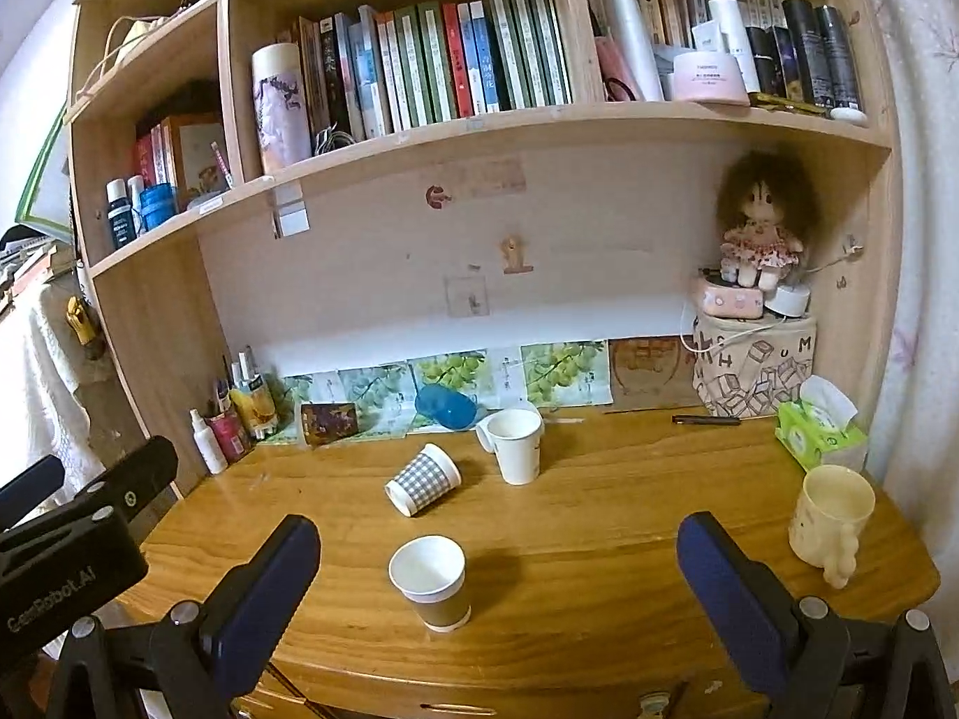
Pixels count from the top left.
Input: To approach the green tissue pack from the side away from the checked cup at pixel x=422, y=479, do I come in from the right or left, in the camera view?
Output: Right.
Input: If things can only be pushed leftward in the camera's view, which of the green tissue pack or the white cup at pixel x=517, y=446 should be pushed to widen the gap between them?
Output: The white cup.
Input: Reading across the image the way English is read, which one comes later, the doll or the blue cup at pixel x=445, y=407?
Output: The doll.
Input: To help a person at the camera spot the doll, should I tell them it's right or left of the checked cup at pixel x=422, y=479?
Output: Right.
